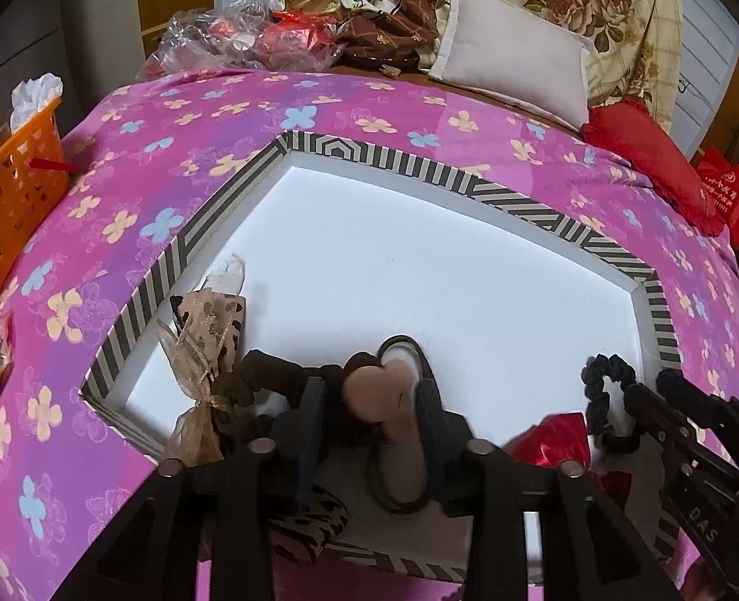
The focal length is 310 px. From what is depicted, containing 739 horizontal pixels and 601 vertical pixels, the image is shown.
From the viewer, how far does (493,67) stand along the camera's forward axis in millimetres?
513

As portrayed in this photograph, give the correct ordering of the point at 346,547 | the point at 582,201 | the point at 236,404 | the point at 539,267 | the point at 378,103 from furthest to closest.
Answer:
the point at 378,103, the point at 582,201, the point at 539,267, the point at 236,404, the point at 346,547

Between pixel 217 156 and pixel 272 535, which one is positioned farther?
pixel 217 156

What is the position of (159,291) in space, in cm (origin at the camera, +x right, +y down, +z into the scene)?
(-11.1, -0.6, 14.0)

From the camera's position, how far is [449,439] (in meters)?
0.077

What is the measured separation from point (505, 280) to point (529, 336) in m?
0.042

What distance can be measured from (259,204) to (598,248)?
0.859 feet

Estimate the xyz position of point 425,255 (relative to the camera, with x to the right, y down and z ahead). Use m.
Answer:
(0.036, -0.029, 0.200)

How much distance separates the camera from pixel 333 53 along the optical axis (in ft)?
1.695

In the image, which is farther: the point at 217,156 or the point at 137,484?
the point at 217,156

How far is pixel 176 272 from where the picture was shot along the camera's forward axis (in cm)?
15.0

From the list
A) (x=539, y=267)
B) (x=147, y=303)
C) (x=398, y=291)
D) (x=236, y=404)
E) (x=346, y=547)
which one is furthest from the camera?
(x=539, y=267)

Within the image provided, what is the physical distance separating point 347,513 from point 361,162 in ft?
0.730

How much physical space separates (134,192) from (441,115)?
1.200ft

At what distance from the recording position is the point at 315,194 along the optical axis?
0.727 feet

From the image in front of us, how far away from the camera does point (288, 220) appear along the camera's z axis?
0.205 meters

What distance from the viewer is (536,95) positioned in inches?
20.55

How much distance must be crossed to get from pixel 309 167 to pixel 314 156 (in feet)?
0.039

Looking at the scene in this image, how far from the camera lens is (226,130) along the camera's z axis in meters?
0.289

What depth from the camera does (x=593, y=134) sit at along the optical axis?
0.501 metres

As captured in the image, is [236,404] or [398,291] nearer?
[236,404]

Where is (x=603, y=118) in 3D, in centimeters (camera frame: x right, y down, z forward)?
(55.9, -44.4, 49.8)

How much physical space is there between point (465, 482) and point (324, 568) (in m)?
0.094
